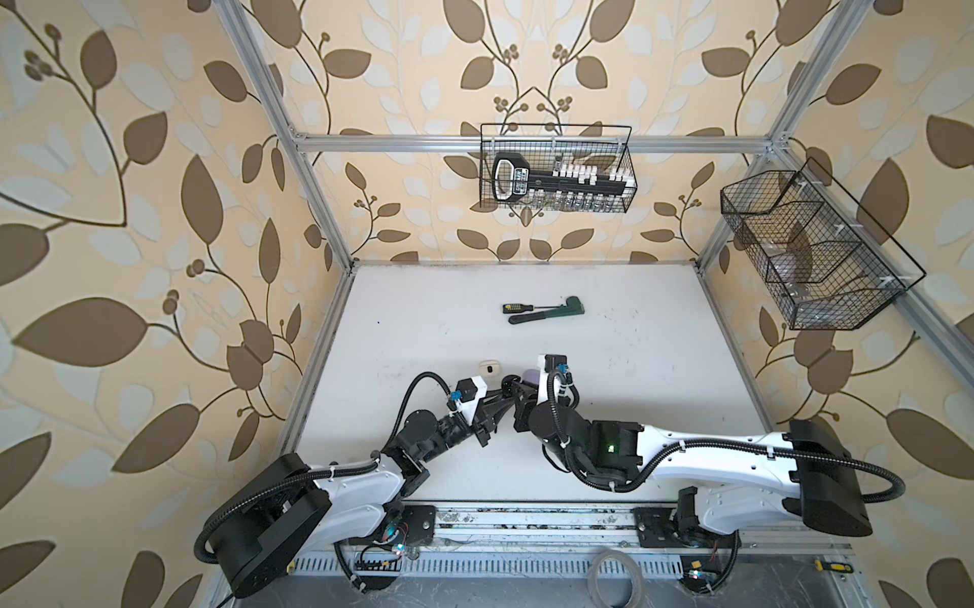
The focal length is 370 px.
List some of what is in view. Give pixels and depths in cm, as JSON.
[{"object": "side wire basket", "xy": [784, 220], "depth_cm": 86.7}, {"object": "black tool set in basket", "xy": [573, 184], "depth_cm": 83.8}, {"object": "back wire basket", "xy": [582, 177], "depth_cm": 82.6}, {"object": "green handled tool", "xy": [573, 306], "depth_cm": 110.4}]
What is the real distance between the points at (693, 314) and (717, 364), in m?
0.173
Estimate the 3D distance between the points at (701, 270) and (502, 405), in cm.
89.7
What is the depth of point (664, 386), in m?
0.958
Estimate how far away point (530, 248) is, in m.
1.225
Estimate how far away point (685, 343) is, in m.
1.033
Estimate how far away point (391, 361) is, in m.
1.000
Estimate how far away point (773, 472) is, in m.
0.428
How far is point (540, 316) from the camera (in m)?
1.088
